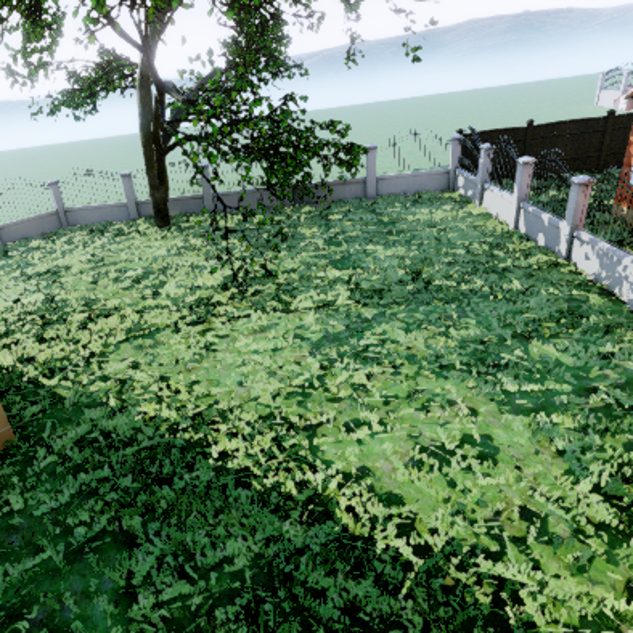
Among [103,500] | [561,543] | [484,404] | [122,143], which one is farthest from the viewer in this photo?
[122,143]

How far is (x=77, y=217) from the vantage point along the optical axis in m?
25.2

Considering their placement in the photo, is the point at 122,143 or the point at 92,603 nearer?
the point at 92,603

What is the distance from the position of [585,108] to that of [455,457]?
4908cm

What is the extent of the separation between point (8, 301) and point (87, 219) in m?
10.3

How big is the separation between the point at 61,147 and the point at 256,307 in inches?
2739

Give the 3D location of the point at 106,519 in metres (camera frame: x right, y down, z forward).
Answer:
(-3.24, 3.14, 7.30)

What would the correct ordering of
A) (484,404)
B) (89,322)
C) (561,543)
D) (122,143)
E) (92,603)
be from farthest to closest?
1. (122,143)
2. (89,322)
3. (484,404)
4. (561,543)
5. (92,603)

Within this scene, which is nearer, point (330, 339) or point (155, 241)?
point (330, 339)

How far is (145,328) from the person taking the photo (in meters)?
13.9

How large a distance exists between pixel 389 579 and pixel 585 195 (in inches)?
488

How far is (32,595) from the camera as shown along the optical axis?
6227mm

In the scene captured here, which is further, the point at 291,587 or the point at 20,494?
the point at 20,494

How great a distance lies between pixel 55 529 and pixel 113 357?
18.8ft

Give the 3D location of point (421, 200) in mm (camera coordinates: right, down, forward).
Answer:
(4481, -5040, 24465)

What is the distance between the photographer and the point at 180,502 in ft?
25.3

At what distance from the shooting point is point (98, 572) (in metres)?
6.56

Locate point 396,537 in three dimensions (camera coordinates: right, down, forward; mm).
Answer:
(1082, 3098, 7082)

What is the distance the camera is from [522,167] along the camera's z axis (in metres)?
18.2

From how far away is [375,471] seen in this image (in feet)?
28.1

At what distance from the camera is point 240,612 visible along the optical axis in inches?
241

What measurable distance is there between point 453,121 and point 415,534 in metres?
49.1

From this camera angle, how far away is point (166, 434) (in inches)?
362
